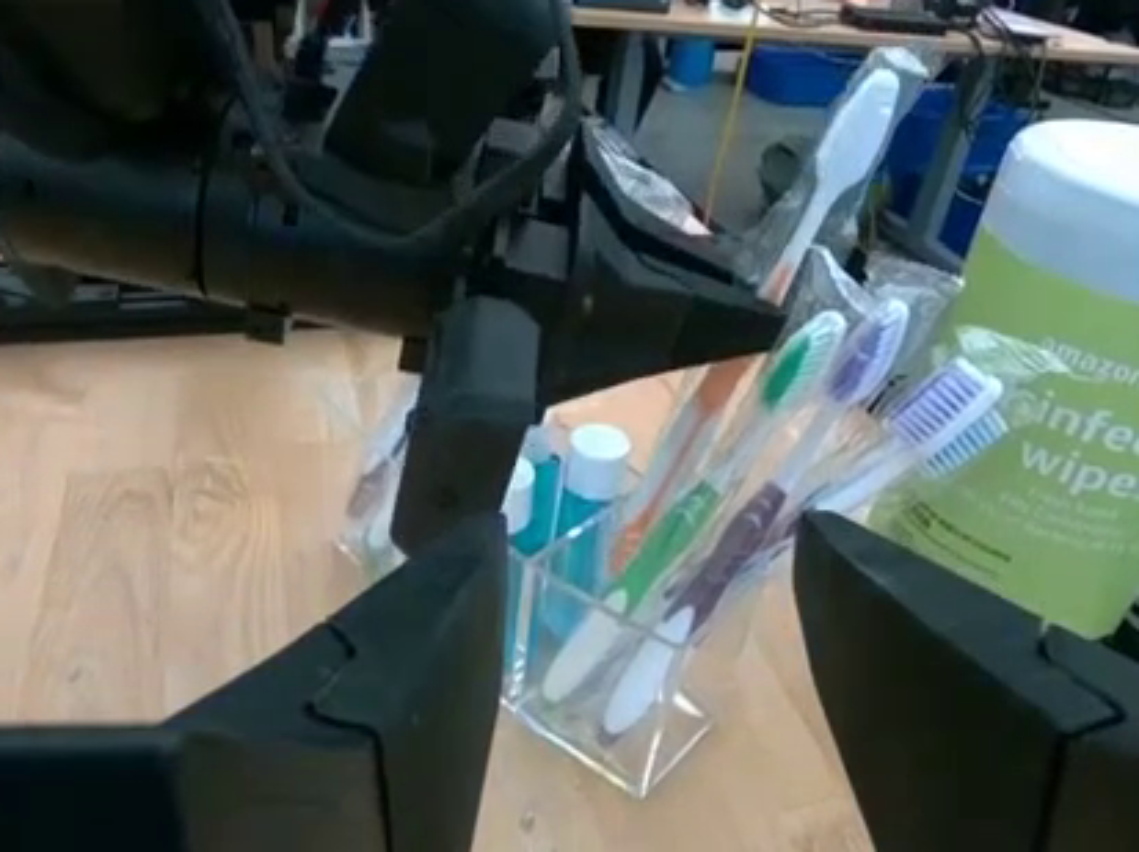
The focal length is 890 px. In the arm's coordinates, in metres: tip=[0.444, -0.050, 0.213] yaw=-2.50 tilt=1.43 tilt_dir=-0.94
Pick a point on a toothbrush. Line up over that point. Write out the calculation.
Toothbrush: pixel (795, 365)
Going straight down, the gripper lands: below the image
Gap right in the image ≈ 0.052 m
Gap up in the image ≈ 0.117 m
Image right, in the arm's axes = (cos(yaw), sin(yaw)) = (cos(-2.50), sin(-2.50)) = (-0.801, -0.598)
Image up, in the arm's axes = (-sin(yaw), cos(yaw)) = (0.598, -0.801)
Move = gap right × image right + gap up × image up = 0.052 × (-0.801, -0.598) + 0.117 × (0.598, -0.801) = (0.028, -0.125) m
Goal = tip + move = (0.444, -0.050) + (0.028, -0.125) = (0.472, -0.175) m
Distance to move = √(0.028² + (-0.125)²) = 0.128 m
Lined up before moving (within 0.02 m)? 0.128 ≥ 0.02, so no
